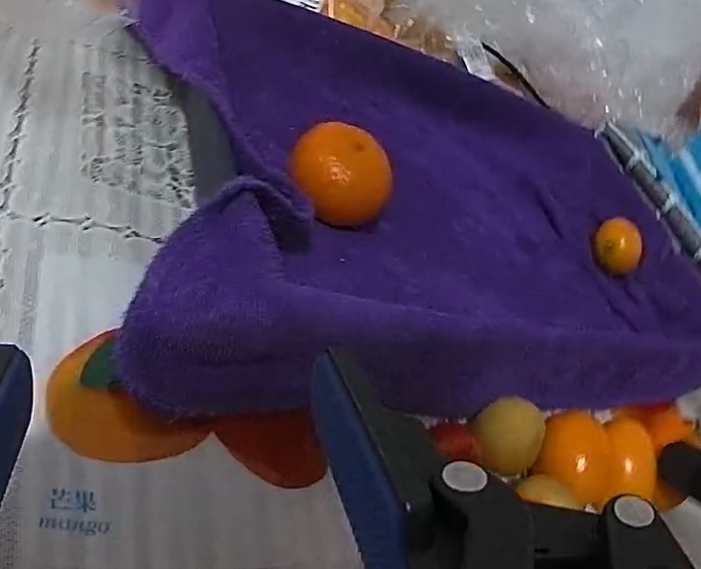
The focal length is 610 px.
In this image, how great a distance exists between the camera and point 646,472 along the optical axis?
0.216 meters

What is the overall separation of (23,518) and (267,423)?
2.89 inches

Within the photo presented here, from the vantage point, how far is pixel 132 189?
20.1cm

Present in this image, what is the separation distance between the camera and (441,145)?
349mm

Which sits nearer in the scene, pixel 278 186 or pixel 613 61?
pixel 278 186

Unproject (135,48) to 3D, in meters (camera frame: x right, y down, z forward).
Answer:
(-0.100, -0.114, 0.264)

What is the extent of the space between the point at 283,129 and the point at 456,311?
112 millimetres

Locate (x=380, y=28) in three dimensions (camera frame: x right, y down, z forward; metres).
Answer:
(0.027, -0.171, 0.391)

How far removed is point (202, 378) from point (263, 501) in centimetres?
3.7

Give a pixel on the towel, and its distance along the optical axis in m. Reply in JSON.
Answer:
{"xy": [430, 230], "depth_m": 0.278}

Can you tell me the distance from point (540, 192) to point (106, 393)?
299mm

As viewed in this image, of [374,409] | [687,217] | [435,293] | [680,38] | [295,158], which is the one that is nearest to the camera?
[374,409]

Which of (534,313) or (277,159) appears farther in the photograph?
(534,313)

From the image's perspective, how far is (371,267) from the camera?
0.237 m

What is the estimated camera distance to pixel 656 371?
0.272 m

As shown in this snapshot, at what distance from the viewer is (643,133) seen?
19.62 inches

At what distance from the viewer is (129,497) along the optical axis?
135 mm

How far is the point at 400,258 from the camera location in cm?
25.0
